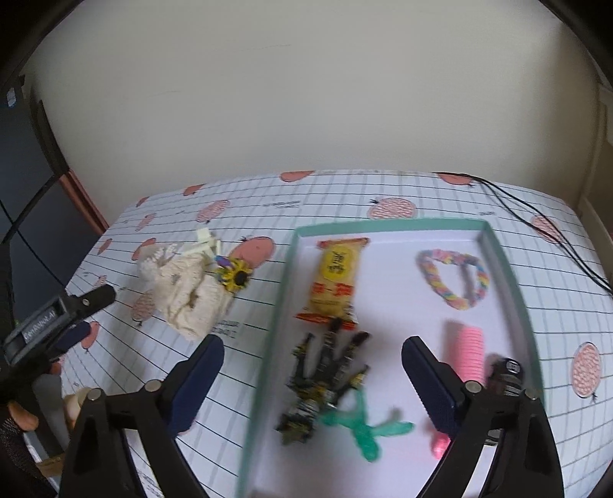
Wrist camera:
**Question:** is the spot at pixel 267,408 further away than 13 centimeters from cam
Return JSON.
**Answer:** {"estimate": true}

